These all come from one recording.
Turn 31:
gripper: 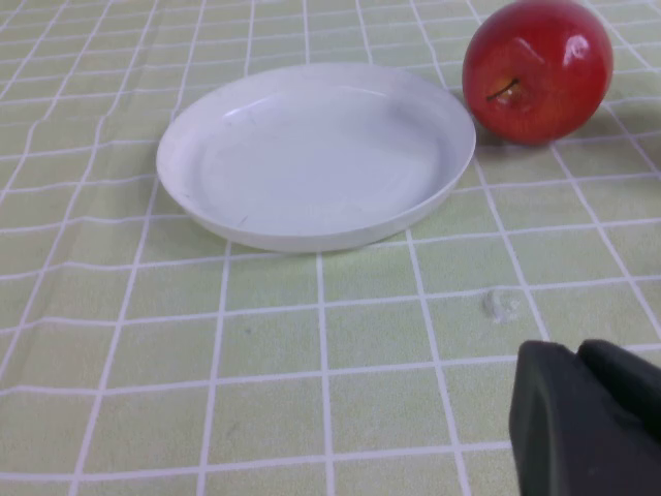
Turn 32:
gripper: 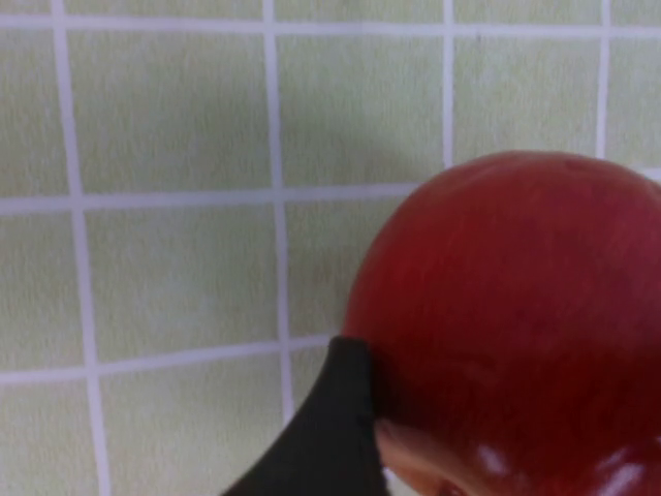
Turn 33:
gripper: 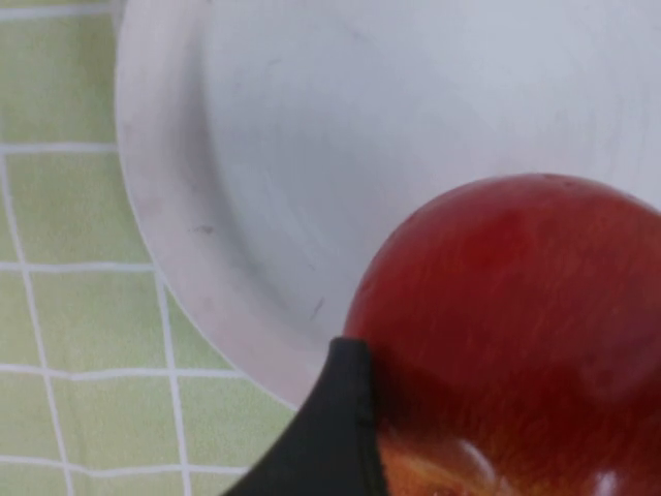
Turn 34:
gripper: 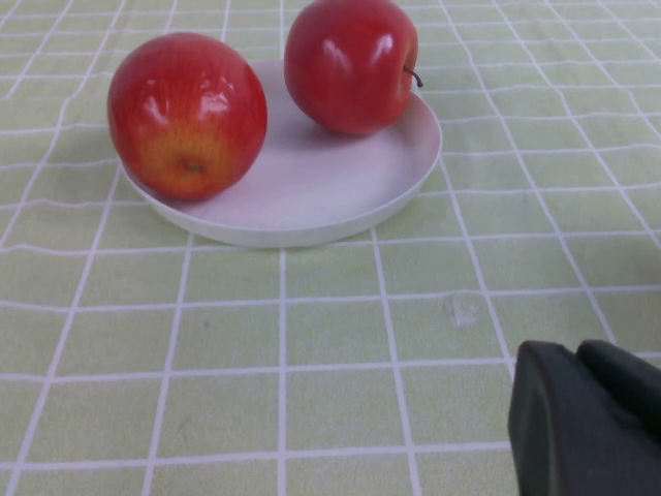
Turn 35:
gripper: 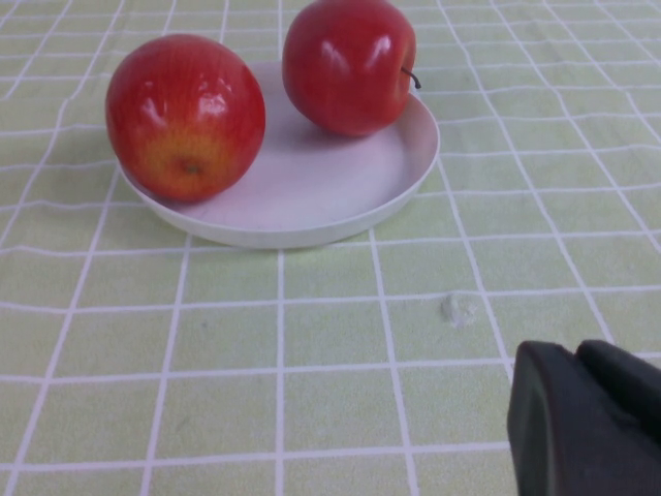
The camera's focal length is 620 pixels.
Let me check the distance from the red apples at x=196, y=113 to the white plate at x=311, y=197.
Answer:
8.5cm
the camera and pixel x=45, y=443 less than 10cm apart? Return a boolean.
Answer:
False
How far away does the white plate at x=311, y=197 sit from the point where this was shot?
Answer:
35.5cm
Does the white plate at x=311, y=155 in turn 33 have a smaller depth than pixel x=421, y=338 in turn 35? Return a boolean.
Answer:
True
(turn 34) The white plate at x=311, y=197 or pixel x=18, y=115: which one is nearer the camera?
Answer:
The white plate at x=311, y=197
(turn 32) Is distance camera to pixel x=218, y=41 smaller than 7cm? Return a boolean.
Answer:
False
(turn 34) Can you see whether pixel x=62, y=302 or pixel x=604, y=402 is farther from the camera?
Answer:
Pixel x=62, y=302
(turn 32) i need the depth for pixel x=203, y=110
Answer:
15.6cm
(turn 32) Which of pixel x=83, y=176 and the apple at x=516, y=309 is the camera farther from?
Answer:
Pixel x=83, y=176
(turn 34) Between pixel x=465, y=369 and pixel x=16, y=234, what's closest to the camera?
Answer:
Pixel x=465, y=369
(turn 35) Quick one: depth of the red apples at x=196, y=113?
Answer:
29.9cm
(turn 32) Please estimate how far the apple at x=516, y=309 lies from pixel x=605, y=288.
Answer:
1.2cm
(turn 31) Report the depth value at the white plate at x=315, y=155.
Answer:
39.2cm
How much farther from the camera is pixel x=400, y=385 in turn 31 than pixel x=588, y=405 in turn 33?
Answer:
17.8cm
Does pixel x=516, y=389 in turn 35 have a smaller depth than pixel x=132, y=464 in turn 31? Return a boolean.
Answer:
True
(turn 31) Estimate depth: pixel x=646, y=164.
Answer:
36.3cm
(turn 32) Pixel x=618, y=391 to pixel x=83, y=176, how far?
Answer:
12.4cm
